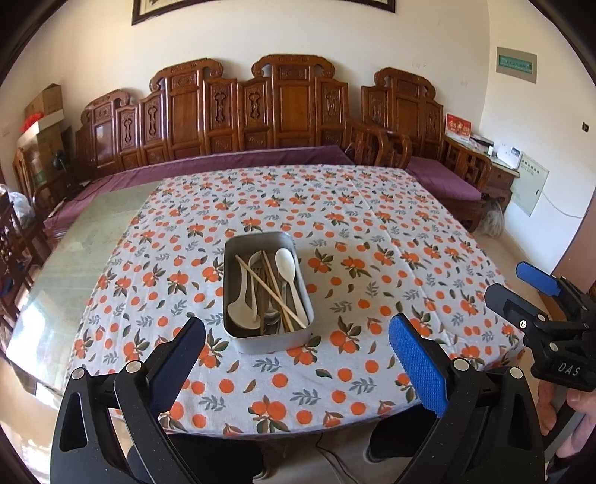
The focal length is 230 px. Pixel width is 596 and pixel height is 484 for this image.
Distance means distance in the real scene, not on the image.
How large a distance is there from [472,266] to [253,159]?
45.31 inches

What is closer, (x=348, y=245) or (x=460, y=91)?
(x=348, y=245)

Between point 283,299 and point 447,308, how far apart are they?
311 mm

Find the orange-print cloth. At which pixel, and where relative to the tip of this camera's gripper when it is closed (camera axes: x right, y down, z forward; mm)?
(373,223), offset (190, -110, 421)

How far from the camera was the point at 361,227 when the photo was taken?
53.9 cm

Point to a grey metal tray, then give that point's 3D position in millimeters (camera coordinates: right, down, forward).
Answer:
(302, 283), at (7, 45, 348)

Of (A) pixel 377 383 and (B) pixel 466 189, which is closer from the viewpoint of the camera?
(A) pixel 377 383

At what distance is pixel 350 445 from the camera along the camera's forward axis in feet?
1.592

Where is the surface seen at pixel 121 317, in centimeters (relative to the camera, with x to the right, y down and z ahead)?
(-33.0, 12.1, 32.3)

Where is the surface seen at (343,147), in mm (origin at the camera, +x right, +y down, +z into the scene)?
(299, -688, 1359)

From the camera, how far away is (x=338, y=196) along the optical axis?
2.133ft

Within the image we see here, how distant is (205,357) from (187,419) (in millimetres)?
101

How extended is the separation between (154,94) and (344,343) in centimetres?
171.6

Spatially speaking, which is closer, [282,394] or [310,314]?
[282,394]

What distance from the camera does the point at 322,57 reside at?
1.050 m

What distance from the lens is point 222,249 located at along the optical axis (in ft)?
1.537

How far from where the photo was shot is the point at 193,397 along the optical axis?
9.66 inches

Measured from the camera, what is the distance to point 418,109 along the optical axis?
1.256 meters

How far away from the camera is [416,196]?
0.687 metres
